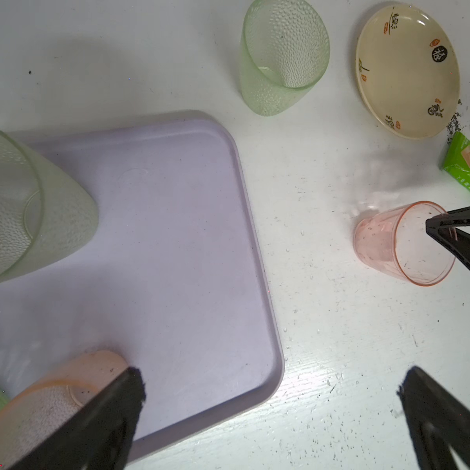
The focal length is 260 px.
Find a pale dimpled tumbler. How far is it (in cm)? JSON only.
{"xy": [284, 17], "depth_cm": 22.8}
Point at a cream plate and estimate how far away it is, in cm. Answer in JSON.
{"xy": [407, 65], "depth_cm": 33.3}
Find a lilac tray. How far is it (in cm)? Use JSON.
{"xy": [159, 294], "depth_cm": 24.9}
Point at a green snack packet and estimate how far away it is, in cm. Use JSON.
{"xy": [467, 163], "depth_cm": 33.8}
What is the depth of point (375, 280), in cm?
31.7
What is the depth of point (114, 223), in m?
0.24
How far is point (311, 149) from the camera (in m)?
0.30
